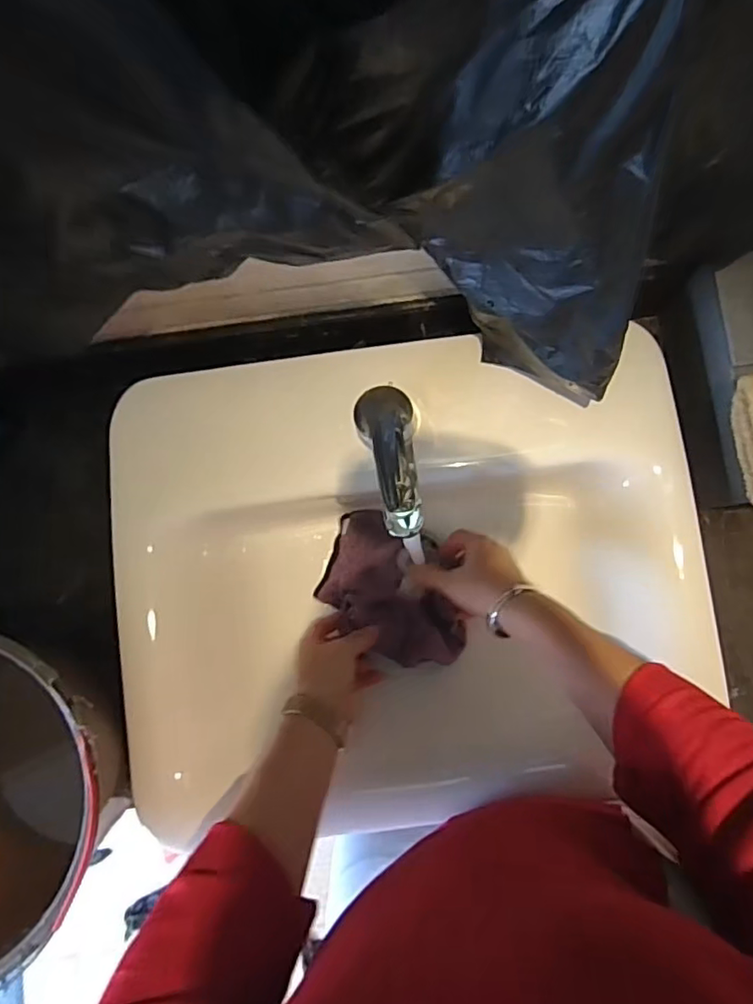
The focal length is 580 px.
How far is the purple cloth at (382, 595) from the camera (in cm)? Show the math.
Edge pixels: (341, 516), (454, 662)
Actual span ~ 19.5 cm
Apparent span = sqrt((454 - 341)**2 + (662 - 516)**2) = 185 px
Depth = focal length * actual span / apparent span = 580 * 19.5 / 185 = 61.1 cm
